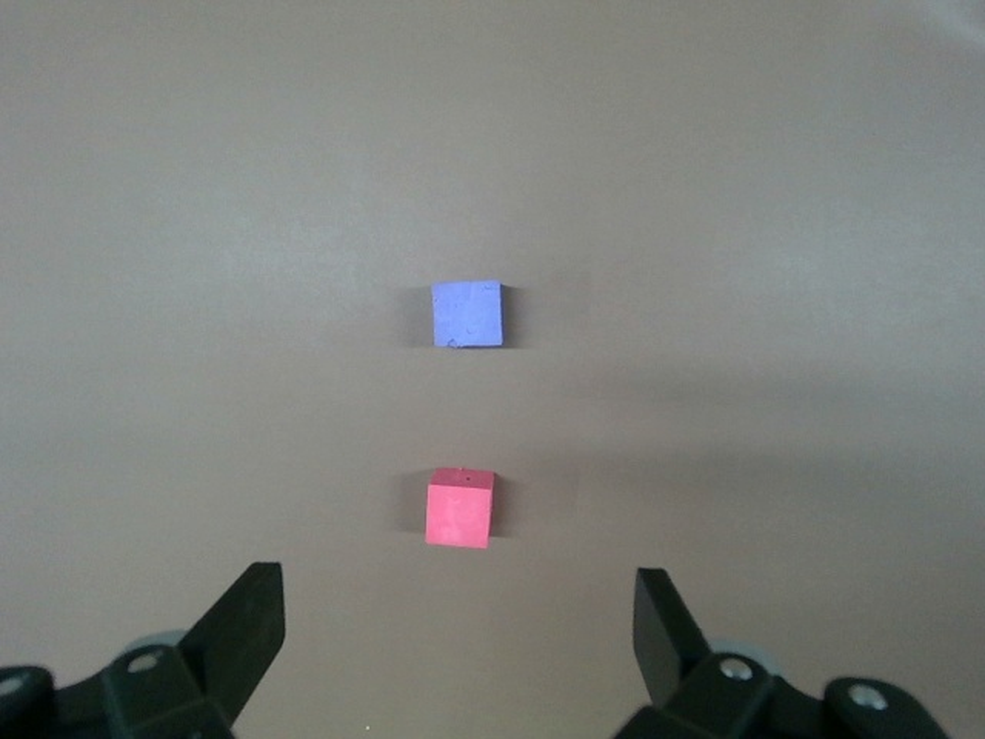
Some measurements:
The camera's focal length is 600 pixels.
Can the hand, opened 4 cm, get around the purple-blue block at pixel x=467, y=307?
No.
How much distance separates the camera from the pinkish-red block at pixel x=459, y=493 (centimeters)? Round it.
56 cm.
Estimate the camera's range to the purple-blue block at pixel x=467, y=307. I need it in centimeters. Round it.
54 cm.
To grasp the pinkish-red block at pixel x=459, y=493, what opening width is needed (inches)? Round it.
2 in.
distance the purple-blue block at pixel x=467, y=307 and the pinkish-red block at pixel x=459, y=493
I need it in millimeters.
174 mm.
